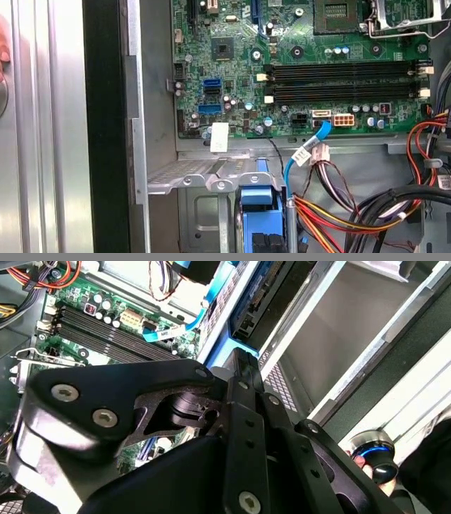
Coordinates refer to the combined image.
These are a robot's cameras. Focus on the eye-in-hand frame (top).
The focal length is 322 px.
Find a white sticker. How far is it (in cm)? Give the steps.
Pixel: (218, 137)
Edge pixels: (219, 122), (219, 152)
Span in the image = 152 - 122 = 30 px
Physical span: about 2.5 cm
Distance from the camera = focal length * physical span / span in the image = 322 * 2.5 / 30 = 26.8 cm
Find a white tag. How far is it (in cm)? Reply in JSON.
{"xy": [300, 157], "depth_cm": 26.2}
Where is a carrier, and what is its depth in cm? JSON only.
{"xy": [256, 204], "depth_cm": 17.2}
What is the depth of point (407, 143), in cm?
29.0
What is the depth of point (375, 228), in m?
0.252
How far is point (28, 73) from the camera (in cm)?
33.8
